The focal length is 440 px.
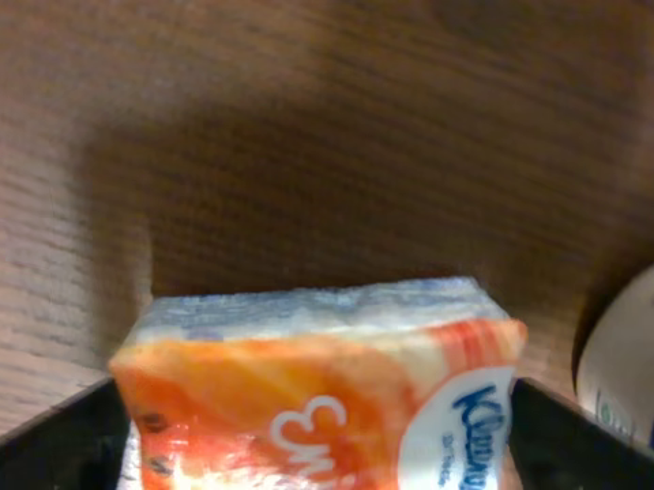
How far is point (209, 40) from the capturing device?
3.23 inches

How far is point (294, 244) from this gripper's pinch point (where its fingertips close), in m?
0.034

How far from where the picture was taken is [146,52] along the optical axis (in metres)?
0.081

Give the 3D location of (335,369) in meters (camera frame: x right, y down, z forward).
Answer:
(0.001, 0.020, 0.072)

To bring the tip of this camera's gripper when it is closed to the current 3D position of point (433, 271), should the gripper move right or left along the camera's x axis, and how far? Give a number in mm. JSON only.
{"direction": "right", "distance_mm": 28}

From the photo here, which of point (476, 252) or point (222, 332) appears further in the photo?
point (476, 252)

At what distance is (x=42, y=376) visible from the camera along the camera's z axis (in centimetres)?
9.7

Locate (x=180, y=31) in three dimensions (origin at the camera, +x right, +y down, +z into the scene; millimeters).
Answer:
(-27, -40, 81)

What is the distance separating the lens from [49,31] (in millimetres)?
78

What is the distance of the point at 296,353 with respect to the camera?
7.1 cm

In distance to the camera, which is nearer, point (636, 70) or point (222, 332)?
point (222, 332)

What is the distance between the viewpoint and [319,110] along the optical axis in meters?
0.089

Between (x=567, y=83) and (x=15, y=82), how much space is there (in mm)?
109

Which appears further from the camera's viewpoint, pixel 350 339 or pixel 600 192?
pixel 600 192

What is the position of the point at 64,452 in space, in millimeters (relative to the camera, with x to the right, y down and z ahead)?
(-42, 33, 69)

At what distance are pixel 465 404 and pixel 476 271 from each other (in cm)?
3.6

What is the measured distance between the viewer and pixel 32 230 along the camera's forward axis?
88 mm

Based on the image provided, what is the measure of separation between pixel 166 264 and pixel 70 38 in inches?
1.82

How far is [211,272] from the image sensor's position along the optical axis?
3.77 inches

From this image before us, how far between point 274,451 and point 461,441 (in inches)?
1.31

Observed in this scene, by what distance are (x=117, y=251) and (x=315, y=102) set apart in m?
0.051

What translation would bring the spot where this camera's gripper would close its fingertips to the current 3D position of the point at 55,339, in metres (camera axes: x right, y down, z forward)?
(-0.056, -0.013, 0.000)

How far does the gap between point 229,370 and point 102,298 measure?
0.138 ft

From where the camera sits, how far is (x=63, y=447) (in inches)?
2.70
